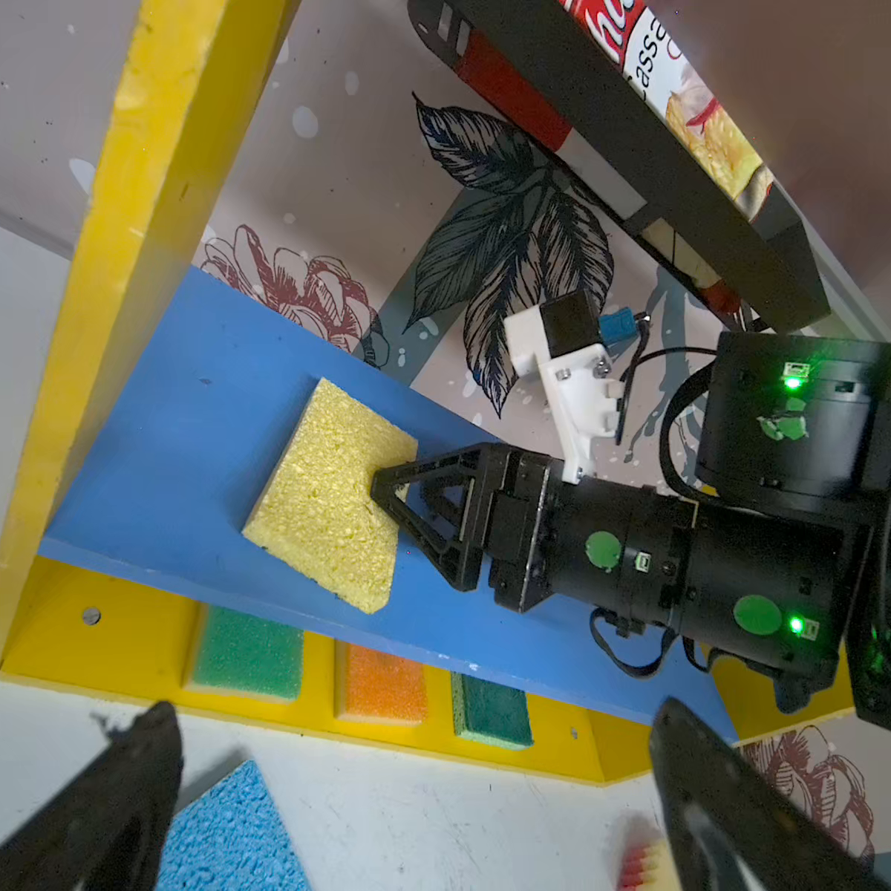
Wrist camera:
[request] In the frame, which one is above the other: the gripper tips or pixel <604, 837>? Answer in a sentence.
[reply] The gripper tips appear above pixel <604, 837> in the frame.
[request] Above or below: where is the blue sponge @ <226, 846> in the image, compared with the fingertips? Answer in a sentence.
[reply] In the image, the blue sponge @ <226, 846> is below the fingertips.
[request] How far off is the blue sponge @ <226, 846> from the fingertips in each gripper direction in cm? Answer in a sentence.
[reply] It's 10.0 cm to the left, 22.1 cm down and 8.9 cm forward.
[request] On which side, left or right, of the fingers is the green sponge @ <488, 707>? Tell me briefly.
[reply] Right, I think.
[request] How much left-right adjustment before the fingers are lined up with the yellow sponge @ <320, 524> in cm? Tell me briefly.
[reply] My estimate is 4.4 cm to the left.
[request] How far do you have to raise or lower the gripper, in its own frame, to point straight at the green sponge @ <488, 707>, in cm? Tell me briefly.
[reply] The gripper should go 28.5 cm down.
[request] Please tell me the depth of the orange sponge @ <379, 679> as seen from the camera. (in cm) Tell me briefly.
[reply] Maybe 36.5 cm.
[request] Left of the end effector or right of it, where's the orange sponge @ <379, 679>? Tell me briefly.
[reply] I'd say left.
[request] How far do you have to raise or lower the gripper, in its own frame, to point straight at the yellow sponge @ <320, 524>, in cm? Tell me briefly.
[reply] It's 6.2 cm down.
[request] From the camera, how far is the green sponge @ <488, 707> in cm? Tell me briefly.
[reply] 41.3 cm, roughly.
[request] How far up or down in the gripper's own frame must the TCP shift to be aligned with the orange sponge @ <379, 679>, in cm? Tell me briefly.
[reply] Shift 22.5 cm down.
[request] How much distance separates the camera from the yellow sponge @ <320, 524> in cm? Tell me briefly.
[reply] About 25.1 cm.
